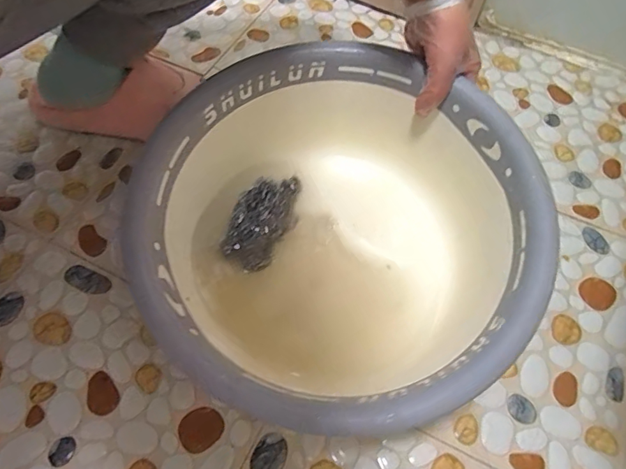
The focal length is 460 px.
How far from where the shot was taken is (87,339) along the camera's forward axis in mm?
448

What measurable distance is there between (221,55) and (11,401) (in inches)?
19.76

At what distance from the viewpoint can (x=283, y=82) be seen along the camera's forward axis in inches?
18.12

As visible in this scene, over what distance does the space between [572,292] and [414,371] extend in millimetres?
206

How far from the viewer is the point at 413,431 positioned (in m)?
0.415

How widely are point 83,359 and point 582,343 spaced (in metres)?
0.488

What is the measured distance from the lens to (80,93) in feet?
1.760

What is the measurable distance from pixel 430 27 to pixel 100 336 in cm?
42.1

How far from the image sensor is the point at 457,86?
0.432 m

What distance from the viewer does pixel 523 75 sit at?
648 millimetres

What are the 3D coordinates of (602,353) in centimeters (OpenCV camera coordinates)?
(28.5, 11.7, 45.5)

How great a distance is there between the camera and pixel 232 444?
405mm

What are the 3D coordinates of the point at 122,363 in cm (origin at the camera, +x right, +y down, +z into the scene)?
(-18.1, 12.3, 43.7)

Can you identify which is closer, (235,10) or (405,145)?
(405,145)

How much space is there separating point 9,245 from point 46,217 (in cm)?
4.6

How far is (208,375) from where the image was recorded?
33.1 centimetres

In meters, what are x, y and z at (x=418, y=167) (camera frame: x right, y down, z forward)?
(0.110, -0.070, 0.482)

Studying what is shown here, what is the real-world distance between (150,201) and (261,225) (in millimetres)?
114

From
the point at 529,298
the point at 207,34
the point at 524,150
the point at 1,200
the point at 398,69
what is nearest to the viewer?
the point at 529,298

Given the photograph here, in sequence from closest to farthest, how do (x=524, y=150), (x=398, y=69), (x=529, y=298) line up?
(x=529, y=298) < (x=524, y=150) < (x=398, y=69)

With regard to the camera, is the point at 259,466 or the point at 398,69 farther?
the point at 398,69

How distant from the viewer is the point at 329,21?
2.299 ft

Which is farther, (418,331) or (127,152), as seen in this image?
(127,152)
